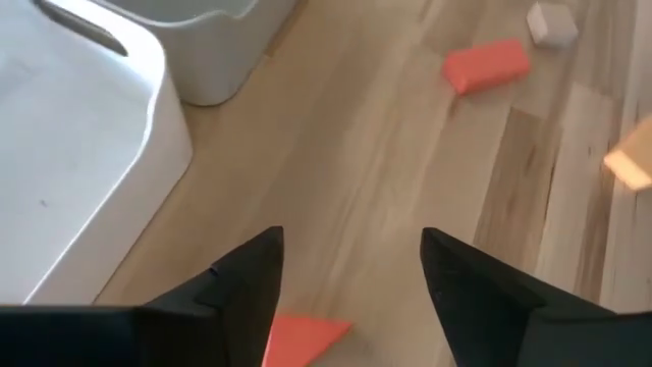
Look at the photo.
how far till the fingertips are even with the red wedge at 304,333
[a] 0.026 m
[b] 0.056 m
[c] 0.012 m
a
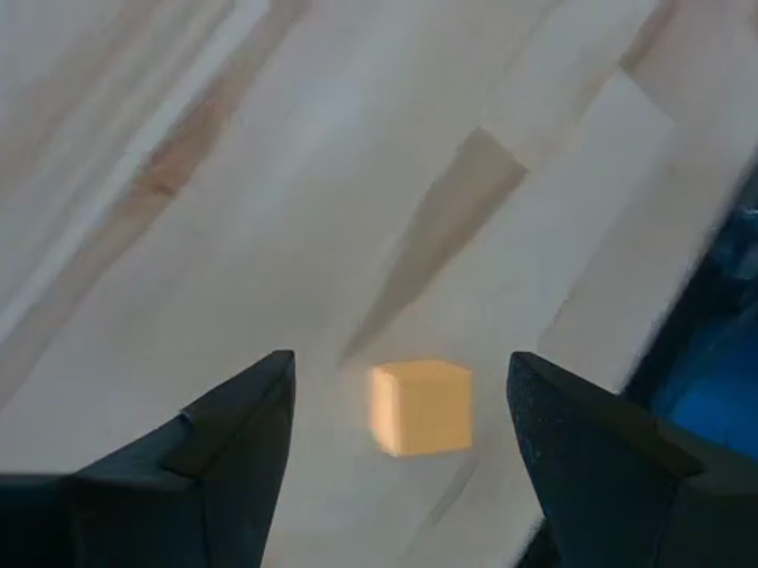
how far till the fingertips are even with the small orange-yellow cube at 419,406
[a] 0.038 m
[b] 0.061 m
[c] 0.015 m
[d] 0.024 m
b
